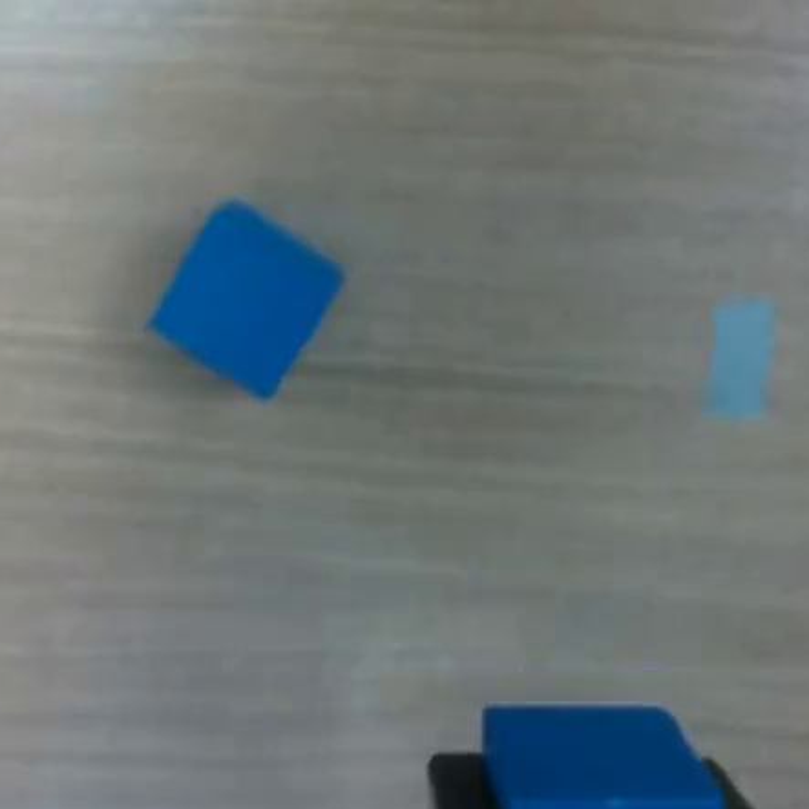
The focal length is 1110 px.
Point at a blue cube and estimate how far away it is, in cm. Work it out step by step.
Position in the image: (251, 293)
Edge pixels: (185, 261), (309, 335)
Size in the image = √((309 - 185)² + (335 - 261)²) = 144 px
Actual size ≈ 2.5 cm
Distance = focal length · actual size / size in the image = 1110 · 2.5 / 144 = 19.3 cm
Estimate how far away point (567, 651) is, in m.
0.239
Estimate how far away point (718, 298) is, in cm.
21.7
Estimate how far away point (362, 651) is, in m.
0.241
